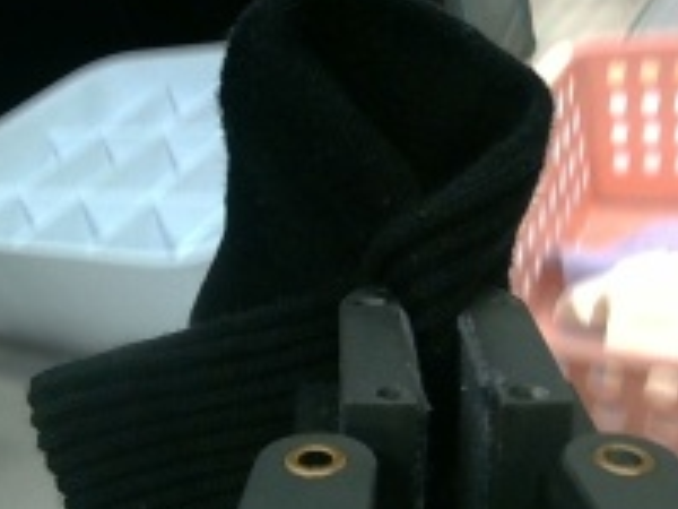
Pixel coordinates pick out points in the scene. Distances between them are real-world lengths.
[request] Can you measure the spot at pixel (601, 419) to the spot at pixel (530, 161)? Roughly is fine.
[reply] About 13 cm, straight-line.
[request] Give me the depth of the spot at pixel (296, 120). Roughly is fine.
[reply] I'd estimate 11 cm.
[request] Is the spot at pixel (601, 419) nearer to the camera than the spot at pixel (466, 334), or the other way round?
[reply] That would be the spot at pixel (466, 334).
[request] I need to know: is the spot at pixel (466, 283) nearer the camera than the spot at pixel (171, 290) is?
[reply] Yes
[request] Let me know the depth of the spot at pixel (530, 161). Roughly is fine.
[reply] Estimated at 11 cm.
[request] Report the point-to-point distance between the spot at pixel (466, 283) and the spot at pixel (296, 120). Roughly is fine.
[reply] Straight line: 3 cm.
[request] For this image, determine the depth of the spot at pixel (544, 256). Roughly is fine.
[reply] 33 cm, roughly.
